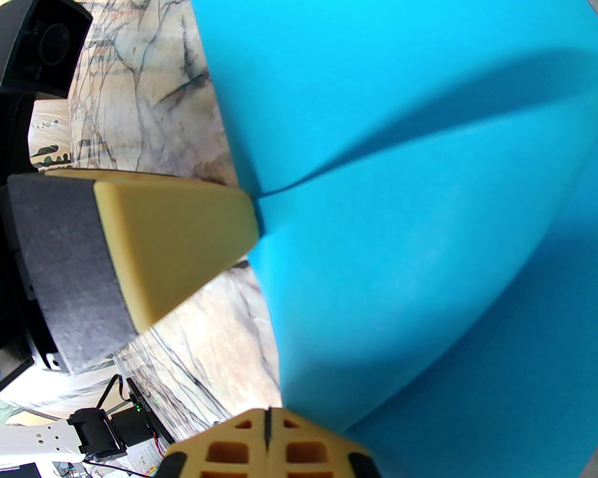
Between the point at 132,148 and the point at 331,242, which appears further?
the point at 132,148

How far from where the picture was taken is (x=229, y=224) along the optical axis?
0.07m

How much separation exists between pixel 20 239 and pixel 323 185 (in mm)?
77

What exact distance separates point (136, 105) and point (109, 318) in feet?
0.43

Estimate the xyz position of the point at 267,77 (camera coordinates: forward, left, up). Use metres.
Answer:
(0.070, 0.001, 0.041)

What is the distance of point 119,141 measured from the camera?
0.610 ft

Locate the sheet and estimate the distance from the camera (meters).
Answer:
(397,234), 0.054 meters

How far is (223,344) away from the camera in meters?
0.13

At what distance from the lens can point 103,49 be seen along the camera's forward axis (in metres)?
0.20

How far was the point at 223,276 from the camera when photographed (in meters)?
0.11

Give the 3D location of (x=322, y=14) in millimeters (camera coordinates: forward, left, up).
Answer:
(53, -11, 49)

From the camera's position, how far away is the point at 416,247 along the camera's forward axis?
51 mm

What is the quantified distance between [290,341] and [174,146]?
0.287ft

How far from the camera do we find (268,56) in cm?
6.8

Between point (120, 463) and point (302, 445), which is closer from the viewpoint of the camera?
point (302, 445)

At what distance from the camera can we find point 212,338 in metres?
0.13

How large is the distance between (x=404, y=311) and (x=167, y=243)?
0.05 metres

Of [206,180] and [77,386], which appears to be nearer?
[206,180]
